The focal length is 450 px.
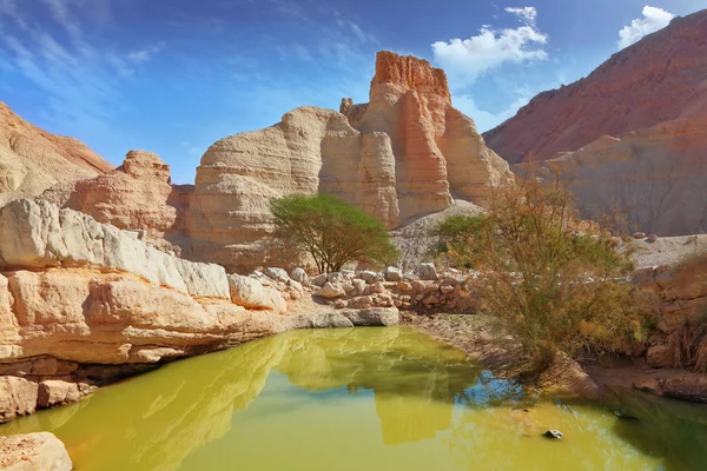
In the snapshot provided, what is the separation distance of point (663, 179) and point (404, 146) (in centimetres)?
2482

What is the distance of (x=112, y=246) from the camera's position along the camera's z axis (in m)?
6.63

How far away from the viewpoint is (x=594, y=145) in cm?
4597

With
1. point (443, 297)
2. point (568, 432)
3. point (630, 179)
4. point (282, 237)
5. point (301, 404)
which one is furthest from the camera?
point (630, 179)

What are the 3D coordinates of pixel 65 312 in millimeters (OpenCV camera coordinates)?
(-3641, 975, 5750)

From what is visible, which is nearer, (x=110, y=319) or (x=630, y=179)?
(x=110, y=319)

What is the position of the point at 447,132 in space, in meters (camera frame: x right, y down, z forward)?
(7.66, -8.43, 37.19)

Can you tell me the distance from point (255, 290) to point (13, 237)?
4616mm

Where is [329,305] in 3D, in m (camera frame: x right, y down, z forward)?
(-0.62, 1.81, 11.73)

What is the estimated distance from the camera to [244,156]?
27.4 metres

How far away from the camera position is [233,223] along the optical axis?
25000mm

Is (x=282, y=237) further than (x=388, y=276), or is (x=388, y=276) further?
(x=282, y=237)

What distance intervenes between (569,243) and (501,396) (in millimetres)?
2787

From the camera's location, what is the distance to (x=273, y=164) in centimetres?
2842

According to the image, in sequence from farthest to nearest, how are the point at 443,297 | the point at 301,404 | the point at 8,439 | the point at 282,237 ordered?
the point at 282,237
the point at 443,297
the point at 301,404
the point at 8,439

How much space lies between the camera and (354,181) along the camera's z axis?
3109cm

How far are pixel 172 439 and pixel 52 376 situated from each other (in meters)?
2.21

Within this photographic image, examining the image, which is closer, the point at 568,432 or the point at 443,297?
the point at 568,432

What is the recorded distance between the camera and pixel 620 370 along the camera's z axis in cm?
676

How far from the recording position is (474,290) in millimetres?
7633

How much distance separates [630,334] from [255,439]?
563cm

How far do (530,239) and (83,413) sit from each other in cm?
638

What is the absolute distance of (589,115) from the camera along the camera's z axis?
6706cm
